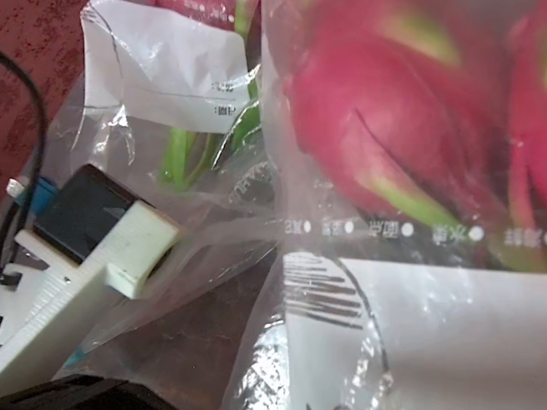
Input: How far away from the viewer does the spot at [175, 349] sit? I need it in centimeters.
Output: 32 cm
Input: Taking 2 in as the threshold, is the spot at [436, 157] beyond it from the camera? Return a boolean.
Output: true
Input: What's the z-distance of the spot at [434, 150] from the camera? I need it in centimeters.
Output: 13 cm
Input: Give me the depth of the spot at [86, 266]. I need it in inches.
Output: 8 in
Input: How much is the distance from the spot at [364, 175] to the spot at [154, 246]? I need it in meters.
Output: 0.09 m
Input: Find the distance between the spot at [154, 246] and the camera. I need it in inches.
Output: 8 in
